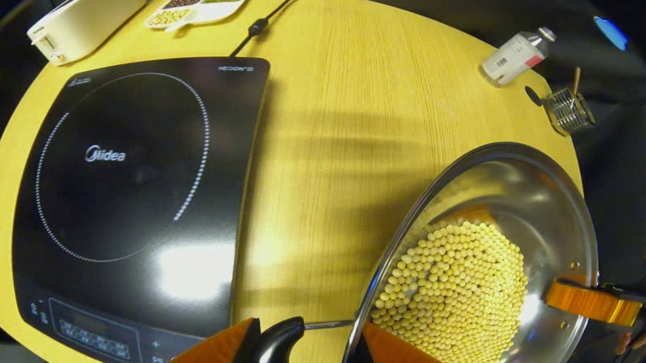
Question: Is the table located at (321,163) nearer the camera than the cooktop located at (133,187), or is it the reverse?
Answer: the cooktop

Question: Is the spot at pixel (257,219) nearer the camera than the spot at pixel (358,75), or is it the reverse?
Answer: the spot at pixel (257,219)

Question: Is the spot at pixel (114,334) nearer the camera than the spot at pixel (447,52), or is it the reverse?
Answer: the spot at pixel (114,334)

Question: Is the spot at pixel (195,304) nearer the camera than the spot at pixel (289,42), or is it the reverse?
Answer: the spot at pixel (195,304)

